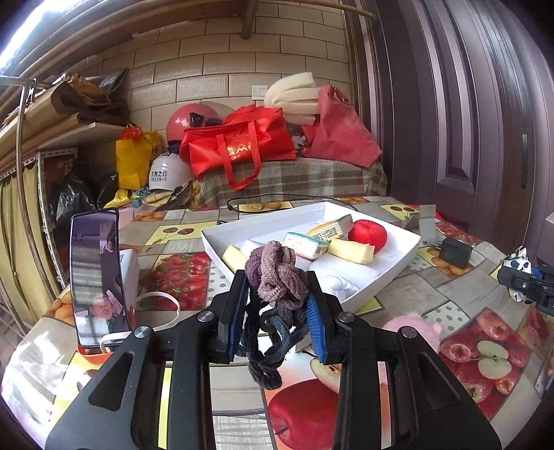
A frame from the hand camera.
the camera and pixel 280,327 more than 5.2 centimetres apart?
Yes.

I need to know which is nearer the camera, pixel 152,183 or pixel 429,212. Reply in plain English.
Comparing how far pixel 152,183 and pixel 429,212 are from the camera, the nearer is pixel 429,212.

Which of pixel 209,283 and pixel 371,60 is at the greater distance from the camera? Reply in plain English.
Of pixel 209,283 and pixel 371,60, the camera is farther from pixel 371,60.

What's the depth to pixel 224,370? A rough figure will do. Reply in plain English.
From the lens, pixel 224,370 is about 16 centimetres away.

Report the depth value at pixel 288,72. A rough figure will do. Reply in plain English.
The z-distance from the camera to pixel 288,72 is 91 centimetres.

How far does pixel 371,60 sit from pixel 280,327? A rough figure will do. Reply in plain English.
The 3D distance between pixel 280,327 and pixel 371,60 comes to 113 centimetres.

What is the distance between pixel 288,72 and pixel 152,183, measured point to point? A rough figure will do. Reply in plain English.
In the real scene, pixel 288,72 and pixel 152,183 are separated by 87 centimetres, point to point.

